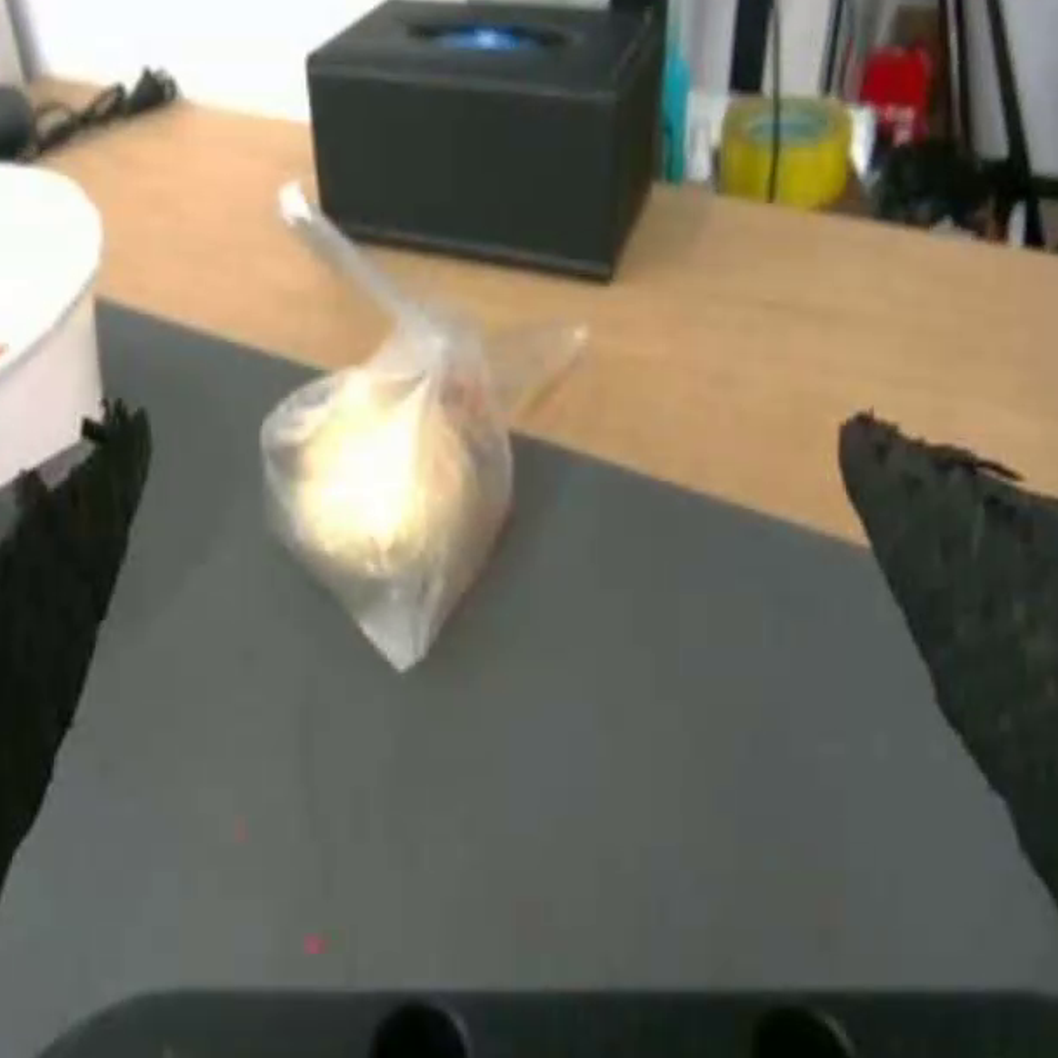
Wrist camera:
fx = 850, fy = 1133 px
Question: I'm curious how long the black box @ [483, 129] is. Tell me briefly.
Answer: around 22.3 cm

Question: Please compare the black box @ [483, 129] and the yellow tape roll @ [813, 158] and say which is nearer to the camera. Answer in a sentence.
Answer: The nearer one is the black box.

